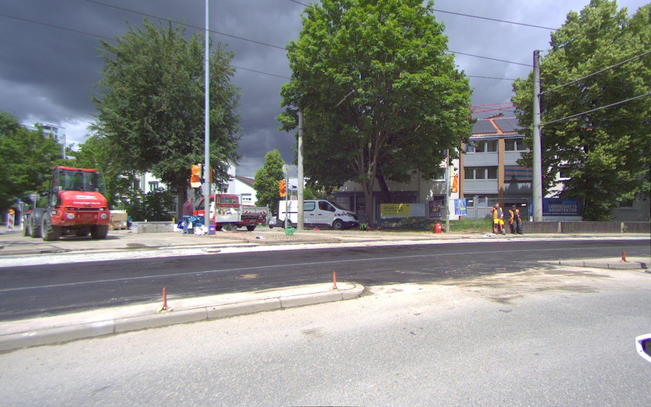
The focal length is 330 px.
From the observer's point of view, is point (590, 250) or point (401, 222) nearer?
point (590, 250)

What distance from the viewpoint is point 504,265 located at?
8.24m

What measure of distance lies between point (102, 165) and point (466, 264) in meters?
36.7

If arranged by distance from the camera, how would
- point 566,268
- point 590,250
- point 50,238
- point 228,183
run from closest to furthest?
1. point 566,268
2. point 590,250
3. point 50,238
4. point 228,183

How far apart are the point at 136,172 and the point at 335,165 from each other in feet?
90.5

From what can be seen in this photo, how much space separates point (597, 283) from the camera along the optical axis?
643cm

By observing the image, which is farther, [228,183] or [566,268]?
[228,183]

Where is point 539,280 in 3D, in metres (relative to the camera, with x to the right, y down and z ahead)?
(4.13, 1.40, 6.50)

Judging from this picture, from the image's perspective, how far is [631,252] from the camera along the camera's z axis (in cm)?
1025

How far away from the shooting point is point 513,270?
7.59 meters

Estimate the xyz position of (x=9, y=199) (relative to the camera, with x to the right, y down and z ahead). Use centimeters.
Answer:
(-3950, -77, 4142)

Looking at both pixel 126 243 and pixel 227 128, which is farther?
pixel 227 128

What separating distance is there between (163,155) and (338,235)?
24.3m

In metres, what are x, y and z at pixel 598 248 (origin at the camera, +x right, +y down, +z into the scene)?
(9.11, 1.37, 11.23)

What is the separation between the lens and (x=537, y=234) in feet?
53.9

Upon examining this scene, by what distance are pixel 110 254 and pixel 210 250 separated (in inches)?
99.5

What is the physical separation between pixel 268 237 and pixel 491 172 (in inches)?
1141

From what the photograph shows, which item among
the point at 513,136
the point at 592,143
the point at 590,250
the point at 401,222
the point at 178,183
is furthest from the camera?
the point at 178,183

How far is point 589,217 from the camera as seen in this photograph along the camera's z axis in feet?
76.0

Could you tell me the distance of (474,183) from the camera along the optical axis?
33057mm

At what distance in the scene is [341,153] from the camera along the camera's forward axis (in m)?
19.6

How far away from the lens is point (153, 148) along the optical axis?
3211 centimetres

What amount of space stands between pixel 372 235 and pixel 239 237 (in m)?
5.62
